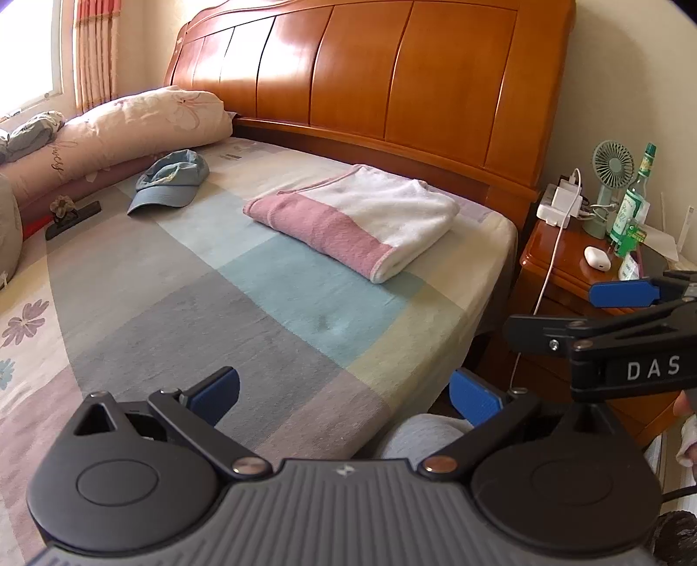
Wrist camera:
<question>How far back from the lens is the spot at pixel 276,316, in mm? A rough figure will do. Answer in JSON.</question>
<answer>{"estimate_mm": 366}</answer>
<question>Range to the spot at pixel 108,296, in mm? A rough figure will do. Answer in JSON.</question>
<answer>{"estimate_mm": 375}</answer>
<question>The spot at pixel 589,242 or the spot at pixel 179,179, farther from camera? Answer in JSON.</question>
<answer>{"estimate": "spot at pixel 179,179"}</answer>
